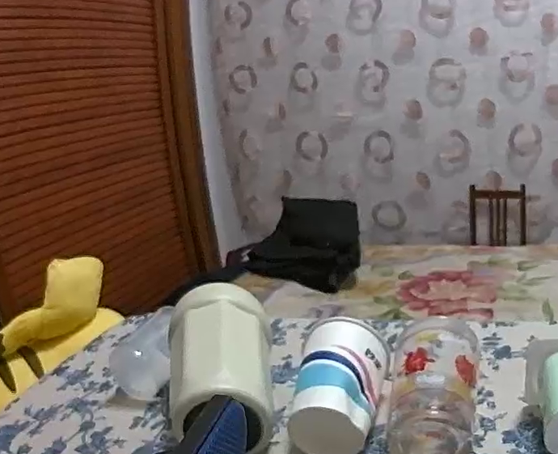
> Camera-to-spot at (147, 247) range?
Approx. 134 centimeters
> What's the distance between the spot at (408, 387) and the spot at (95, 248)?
Approx. 102 centimeters
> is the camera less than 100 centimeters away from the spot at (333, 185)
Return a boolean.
False
